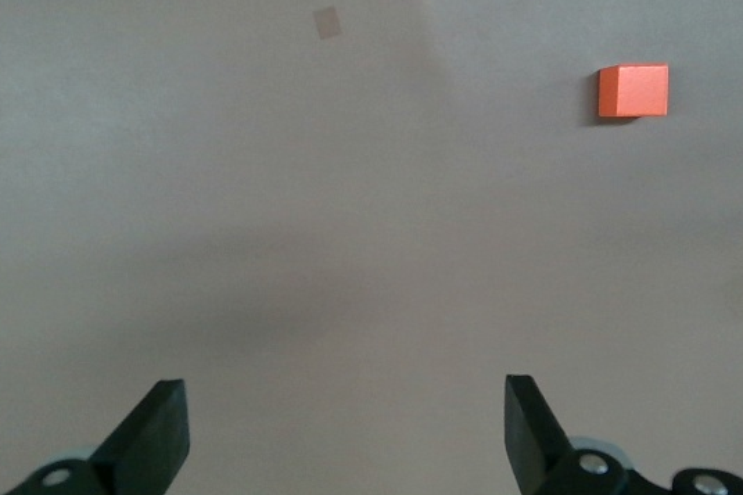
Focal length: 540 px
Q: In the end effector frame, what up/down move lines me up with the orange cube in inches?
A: Up 4.8 inches.
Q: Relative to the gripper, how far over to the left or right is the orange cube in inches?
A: Right 9.7 inches.
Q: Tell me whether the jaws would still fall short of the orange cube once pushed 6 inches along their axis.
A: Yes.
